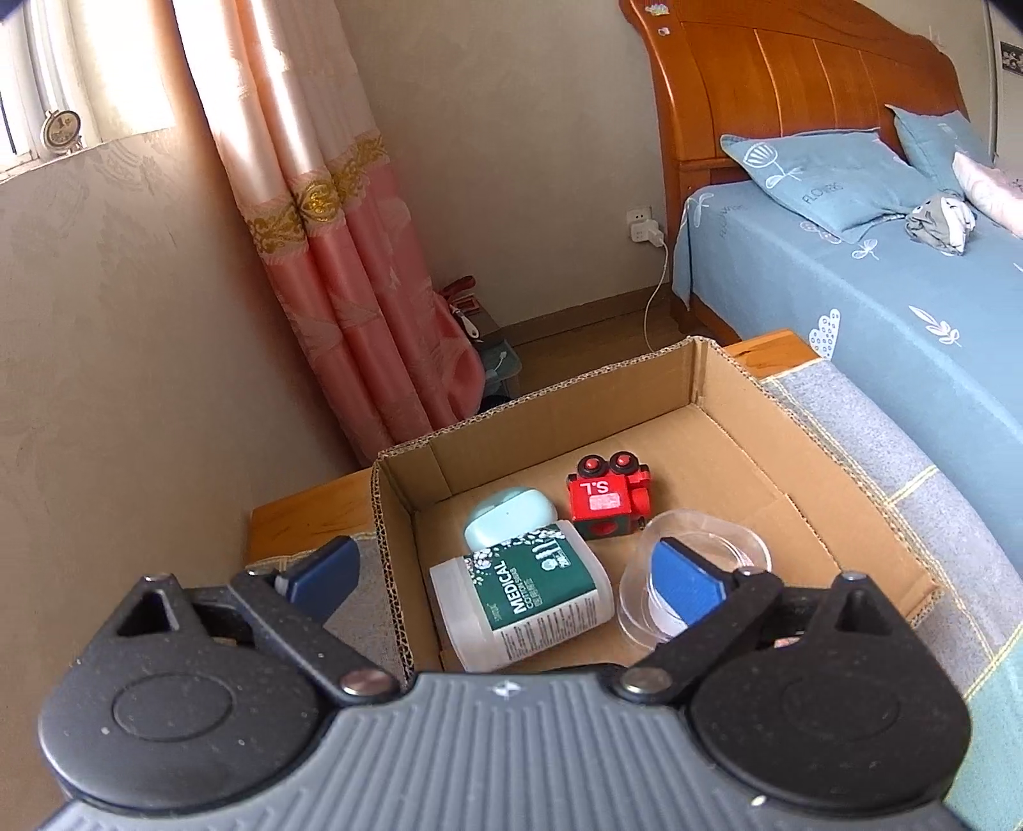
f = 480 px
**Does the red toy near column 609, row 495 have a width smaller than 10 centimetres?**
Yes

**Looking at the wooden headboard near column 743, row 68, would the cardboard box near column 719, row 445 have to come closer to the camera or go farther from it to end up there?**
Farther

**Relative to the wooden headboard near column 743, row 68, where is the red toy near column 609, row 495 along the camera's left/right, up/down and forward/back axes? (in centimeters)**
Left by 57.3 centimetres, then down by 100.5 centimetres, then back by 59.7 centimetres

**Which way sideways should the cardboard box near column 719, row 445 move so that it sits halfway across the photo horizontally?**
Left

**When the cardboard box near column 719, row 445 is moved to the wooden headboard near column 743, row 68, is the motion up or down in the image?**
Up

